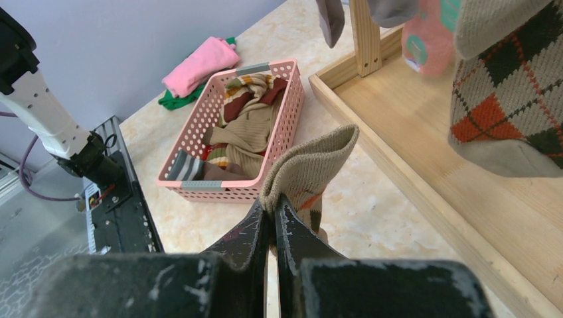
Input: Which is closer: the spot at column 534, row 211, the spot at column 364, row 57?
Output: The spot at column 534, row 211 is closest.
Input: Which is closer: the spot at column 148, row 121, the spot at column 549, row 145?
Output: The spot at column 549, row 145 is closest.
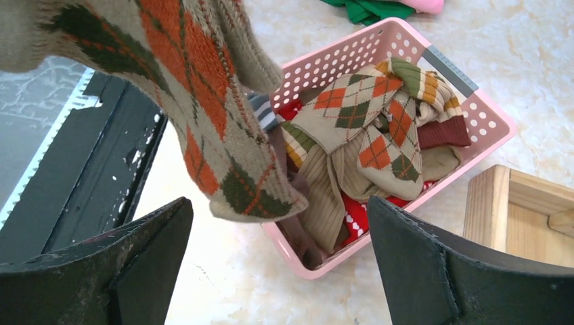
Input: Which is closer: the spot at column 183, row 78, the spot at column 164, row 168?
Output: The spot at column 183, row 78 is closest.
